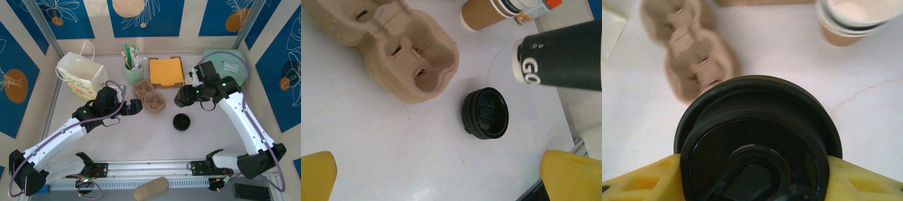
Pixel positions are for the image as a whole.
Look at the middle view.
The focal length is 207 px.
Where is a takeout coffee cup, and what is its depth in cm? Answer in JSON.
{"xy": [562, 56], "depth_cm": 21.9}
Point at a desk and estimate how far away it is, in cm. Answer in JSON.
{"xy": [361, 132], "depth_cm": 27.2}
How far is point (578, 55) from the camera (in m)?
0.21
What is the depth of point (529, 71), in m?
0.25
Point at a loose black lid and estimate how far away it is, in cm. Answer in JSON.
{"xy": [485, 113], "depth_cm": 37.3}
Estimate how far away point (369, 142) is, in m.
0.28
